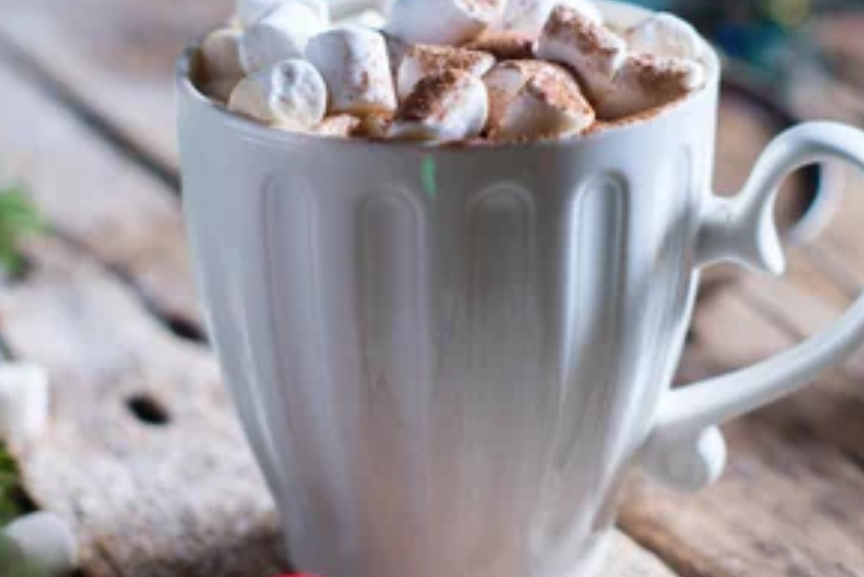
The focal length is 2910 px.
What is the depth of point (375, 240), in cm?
48.4
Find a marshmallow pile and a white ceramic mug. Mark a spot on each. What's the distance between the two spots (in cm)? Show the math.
Marshmallow pile: pixel (446, 61), depth ~ 50.2 cm
White ceramic mug: pixel (488, 333), depth ~ 49.1 cm
Offset in the image plane ~ 4.7 cm
Depth offset = 50.2 - 49.1 = 1.1 cm
Distance = sqrt(offset in the image plane**2 + depth offset**2) = sqrt(4.7**2 + 1.1**2) = 4.8 cm
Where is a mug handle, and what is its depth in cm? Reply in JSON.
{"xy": [760, 246], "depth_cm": 51.0}
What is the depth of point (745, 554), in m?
0.548
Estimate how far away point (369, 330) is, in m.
0.491
